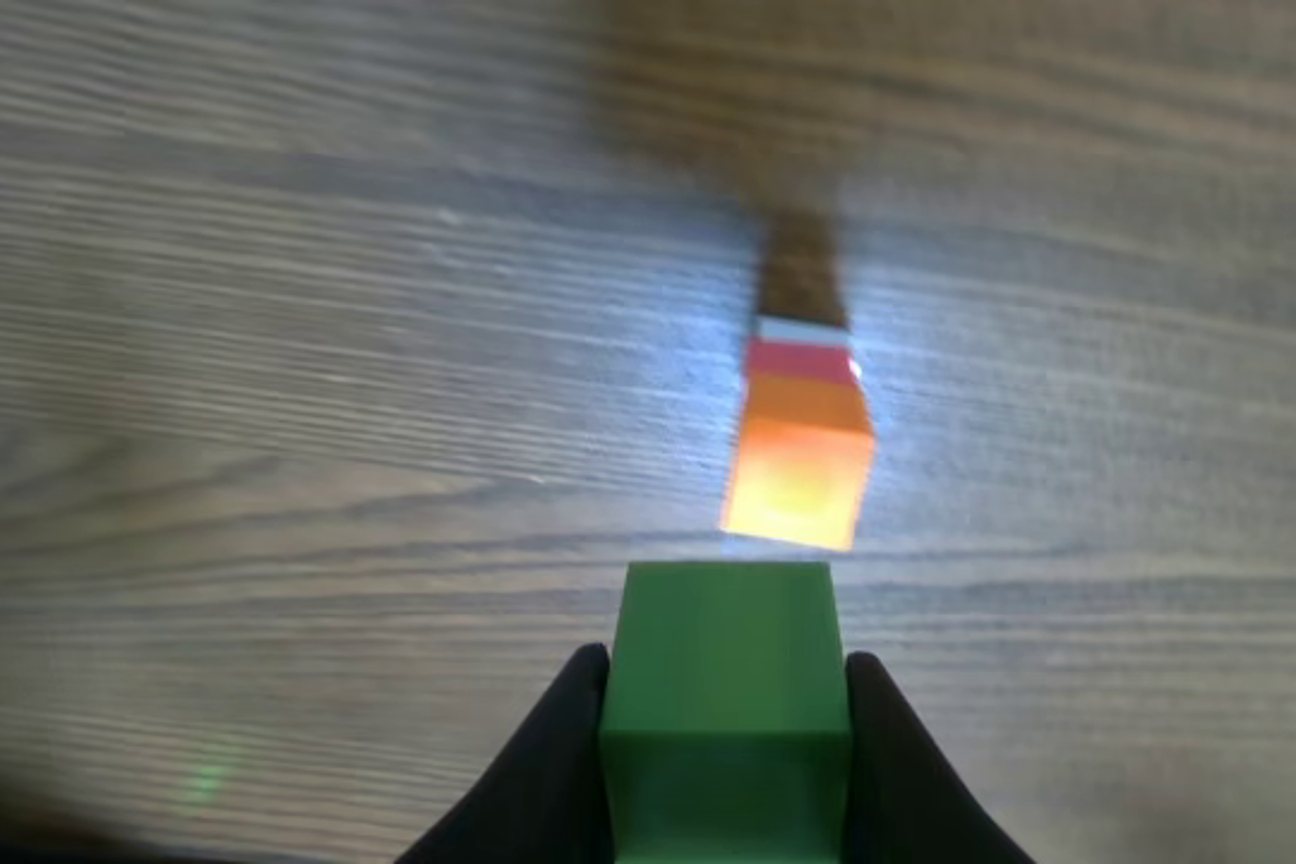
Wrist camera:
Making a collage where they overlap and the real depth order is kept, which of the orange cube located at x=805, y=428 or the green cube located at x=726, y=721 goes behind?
the orange cube
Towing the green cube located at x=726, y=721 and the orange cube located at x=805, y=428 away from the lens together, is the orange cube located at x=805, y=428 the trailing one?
no
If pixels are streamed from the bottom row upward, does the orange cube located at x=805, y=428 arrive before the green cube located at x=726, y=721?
no
